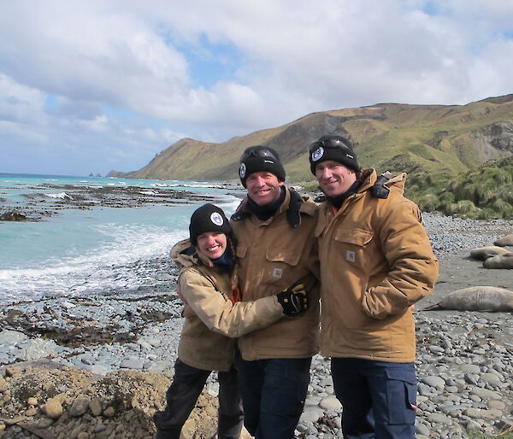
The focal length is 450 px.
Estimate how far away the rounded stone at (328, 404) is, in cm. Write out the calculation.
Endpoints: (319, 405), (341, 405)
Real size ≈ 22.6 cm
Size in the image = 341 − 319 = 22 px
Distance = focal length × real size ÷ size in the image = 450 × 22.6 ÷ 22 = 462.3 cm
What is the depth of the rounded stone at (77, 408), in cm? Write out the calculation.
Endpoints: (69, 407), (88, 407)
Real size ≈ 15.7 cm
Size in the image = 88 − 69 = 19 px
Distance = focal length × real size ÷ size in the image = 450 × 15.7 ÷ 19 = 371.8 cm
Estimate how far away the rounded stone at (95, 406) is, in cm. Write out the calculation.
Endpoints: (95, 397), (95, 416)
Real size ≈ 15.9 cm
Size in the image = 416 − 397 = 19 px
Distance = focal length × real size ÷ size in the image = 450 × 15.9 ÷ 19 = 376.6 cm
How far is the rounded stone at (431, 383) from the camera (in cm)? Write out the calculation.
Endpoints: (421, 378), (443, 388)
Real size ≈ 27.3 cm
Size in the image = √((443 − 421)² + (388 − 378)²) = 24 px
Distance = focal length × real size ÷ size in the image = 450 × 27.3 ÷ 24 = 511.9 cm
